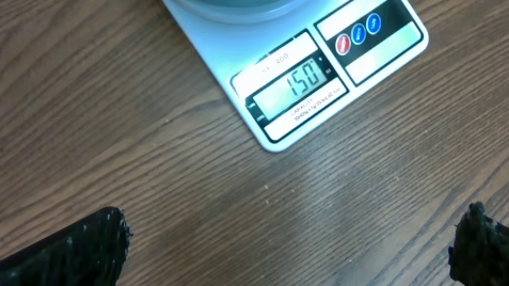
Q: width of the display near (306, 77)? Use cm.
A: Roughly 2.0cm.
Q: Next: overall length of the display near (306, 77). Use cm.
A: Roughly 5.2cm.
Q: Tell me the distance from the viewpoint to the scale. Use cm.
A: Roughly 24.9cm.
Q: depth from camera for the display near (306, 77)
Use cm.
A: Roughly 24.9cm.
